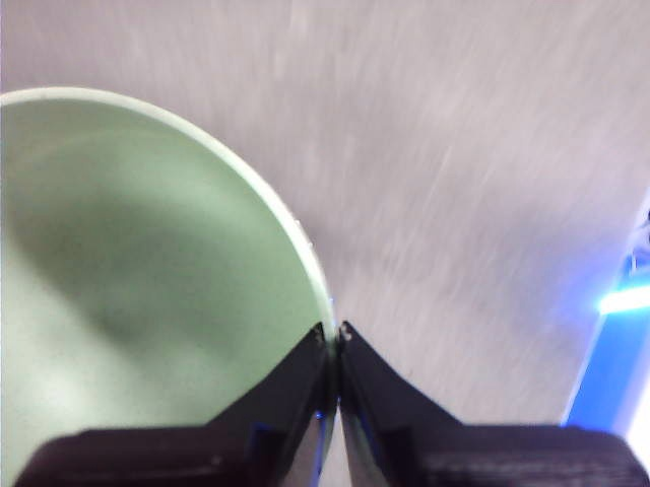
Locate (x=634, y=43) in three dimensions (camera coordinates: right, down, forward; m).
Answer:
(0.225, -0.151, 0.344)

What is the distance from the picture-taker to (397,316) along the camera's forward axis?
1.113 ft

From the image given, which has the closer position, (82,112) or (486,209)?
(82,112)

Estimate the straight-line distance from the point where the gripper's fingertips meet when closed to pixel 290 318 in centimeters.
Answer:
2.7

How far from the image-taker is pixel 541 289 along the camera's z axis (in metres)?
0.330

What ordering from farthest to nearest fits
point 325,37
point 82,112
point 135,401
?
point 325,37 → point 135,401 → point 82,112

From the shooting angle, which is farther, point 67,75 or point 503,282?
point 67,75

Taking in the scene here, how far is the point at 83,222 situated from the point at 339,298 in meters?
0.209

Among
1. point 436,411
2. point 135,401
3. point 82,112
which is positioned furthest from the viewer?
point 135,401

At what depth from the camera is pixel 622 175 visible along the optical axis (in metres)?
0.335

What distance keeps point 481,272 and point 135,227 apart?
0.248 metres

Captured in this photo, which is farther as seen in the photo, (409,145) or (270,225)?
(409,145)

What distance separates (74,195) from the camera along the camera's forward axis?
0.525 feet

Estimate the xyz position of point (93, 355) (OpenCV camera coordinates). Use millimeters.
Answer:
(-91, 42, 177)

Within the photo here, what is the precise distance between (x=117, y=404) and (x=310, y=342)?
10.2cm

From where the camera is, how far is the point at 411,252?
1.125 ft

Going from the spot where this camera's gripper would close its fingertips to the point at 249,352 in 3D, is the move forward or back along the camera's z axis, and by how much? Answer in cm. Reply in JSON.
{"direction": "forward", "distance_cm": 3.4}

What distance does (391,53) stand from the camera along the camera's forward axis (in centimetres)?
36.2

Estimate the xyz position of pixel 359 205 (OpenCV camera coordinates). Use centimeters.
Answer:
(2.0, -3.0, 35.1)

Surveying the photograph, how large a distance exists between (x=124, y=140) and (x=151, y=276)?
51mm

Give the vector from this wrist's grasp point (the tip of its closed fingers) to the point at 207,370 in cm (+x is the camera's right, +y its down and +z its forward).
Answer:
(-4.7, 2.1, 4.1)

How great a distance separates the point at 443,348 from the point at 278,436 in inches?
11.09

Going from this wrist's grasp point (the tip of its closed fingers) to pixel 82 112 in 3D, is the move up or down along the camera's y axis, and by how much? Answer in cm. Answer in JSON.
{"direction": "up", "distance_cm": 6.6}

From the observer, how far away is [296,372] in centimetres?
9.9

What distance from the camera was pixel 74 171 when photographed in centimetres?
15.6

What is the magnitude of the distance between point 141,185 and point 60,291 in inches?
2.13

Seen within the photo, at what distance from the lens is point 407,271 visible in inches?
13.45
